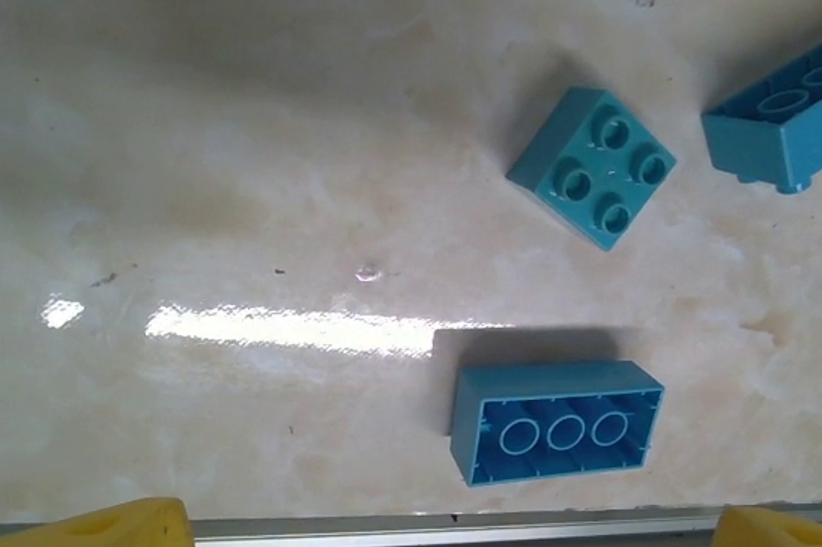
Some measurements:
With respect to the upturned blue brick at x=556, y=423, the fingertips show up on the left side of the frame.
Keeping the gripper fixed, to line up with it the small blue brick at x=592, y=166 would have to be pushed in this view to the left.
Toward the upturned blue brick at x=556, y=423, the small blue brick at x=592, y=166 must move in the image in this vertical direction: down.
